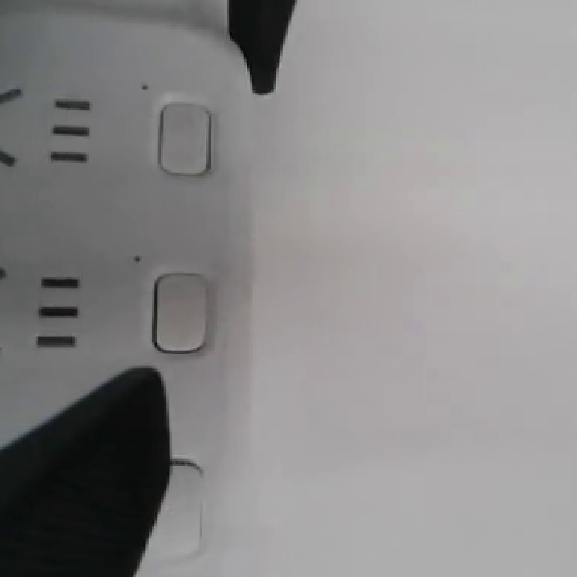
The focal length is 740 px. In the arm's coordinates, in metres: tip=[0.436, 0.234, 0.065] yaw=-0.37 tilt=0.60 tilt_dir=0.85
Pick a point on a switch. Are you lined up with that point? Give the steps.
Switch: at (186, 122)
Where the gripper would land if lowered vertically: (308, 441)
Error right in the picture: about -0.036 m
Error up in the picture: about 0.074 m
Picture right, in the arm's axes = (cos(yaw), sin(yaw)) = (cos(-0.37), sin(-0.37)) = (0.932, -0.362)
Picture up, in the arm's axes = (-sin(yaw), cos(yaw)) = (0.362, 0.932)
Move = error right * picture right + error up * picture up = -0.036 * (0.932, -0.362) + 0.074 * (0.362, 0.932) = (-0.007, 0.082) m
Target = tip + move = (0.436, 0.234) + (-0.007, 0.082) = (0.429, 0.316) m
Length of the move = sqrt((-0.007)^2 + 0.082^2) = 0.082 m
Lined up (within 0.02 m)? 0.082 >= 0.02, so no
